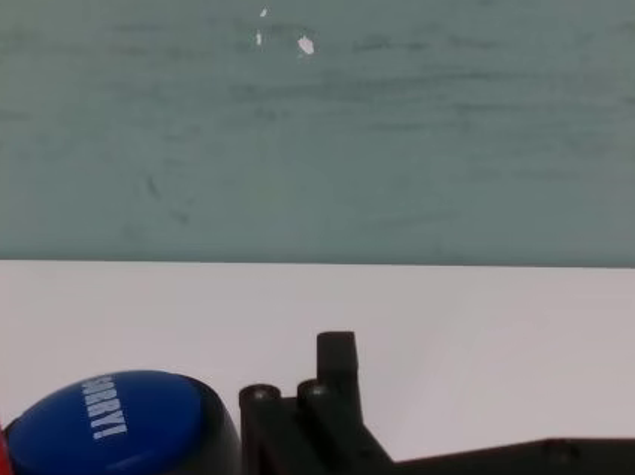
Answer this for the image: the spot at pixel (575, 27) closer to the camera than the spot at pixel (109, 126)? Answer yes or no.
yes

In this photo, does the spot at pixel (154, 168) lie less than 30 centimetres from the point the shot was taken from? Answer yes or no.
no

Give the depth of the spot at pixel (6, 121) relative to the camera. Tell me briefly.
The spot at pixel (6, 121) lies at roughly 54.7 centimetres from the camera.

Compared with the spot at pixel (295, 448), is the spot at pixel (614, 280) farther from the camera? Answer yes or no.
yes

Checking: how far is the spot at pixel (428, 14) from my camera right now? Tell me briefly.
The estimated depth of the spot at pixel (428, 14) from the camera is 44.8 centimetres.

